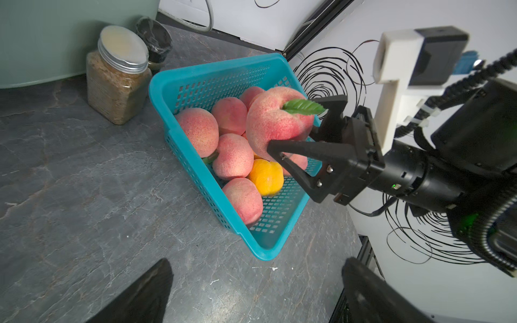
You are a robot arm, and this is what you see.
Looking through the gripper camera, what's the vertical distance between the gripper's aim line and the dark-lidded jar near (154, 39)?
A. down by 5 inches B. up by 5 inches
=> B.
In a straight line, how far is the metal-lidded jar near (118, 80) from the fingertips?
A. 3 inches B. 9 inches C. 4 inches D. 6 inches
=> B.
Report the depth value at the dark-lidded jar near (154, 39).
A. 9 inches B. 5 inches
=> A.
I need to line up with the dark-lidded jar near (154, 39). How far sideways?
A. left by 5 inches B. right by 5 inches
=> A.
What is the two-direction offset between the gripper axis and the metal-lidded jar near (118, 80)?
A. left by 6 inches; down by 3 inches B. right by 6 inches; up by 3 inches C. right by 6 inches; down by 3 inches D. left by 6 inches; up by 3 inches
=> D.
